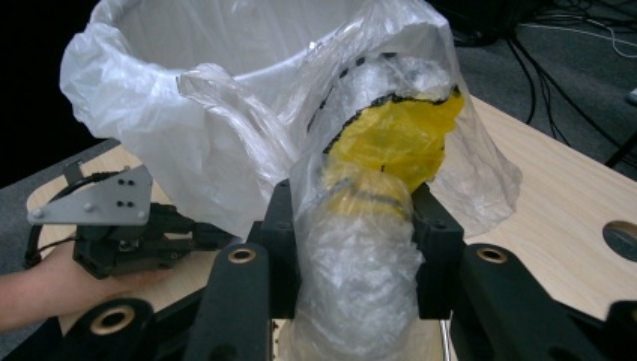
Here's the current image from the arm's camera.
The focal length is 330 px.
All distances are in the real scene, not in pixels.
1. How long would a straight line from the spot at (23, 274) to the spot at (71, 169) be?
I'd say 0.223 m.
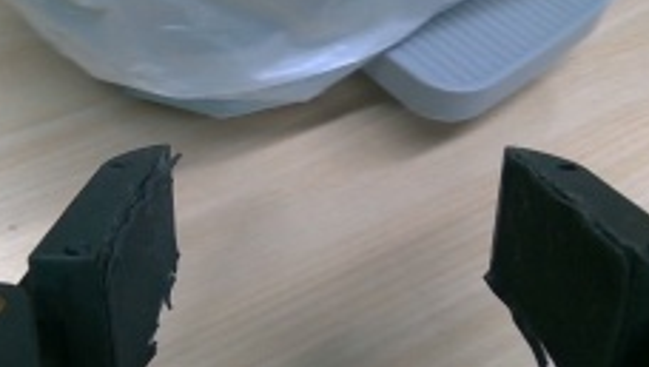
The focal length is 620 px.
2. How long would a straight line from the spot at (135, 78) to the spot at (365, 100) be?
I'd say 0.069 m.
